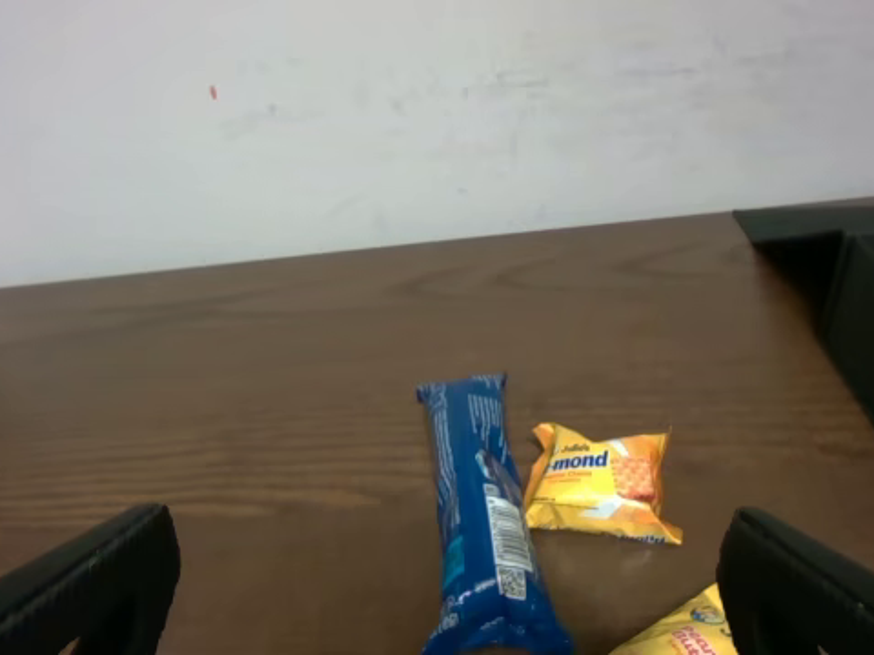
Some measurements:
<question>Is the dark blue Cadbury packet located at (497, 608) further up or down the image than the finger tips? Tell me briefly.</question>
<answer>In the image, the dark blue Cadbury packet located at (497, 608) appears further down.</answer>
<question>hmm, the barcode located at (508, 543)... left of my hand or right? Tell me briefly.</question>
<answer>right</answer>
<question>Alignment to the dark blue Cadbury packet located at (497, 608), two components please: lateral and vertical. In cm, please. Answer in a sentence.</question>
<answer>It needs 2.1 centimeters right and 12.1 centimeters down.</answer>
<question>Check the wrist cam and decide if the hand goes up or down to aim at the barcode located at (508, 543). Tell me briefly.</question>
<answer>Direction: down.</answer>
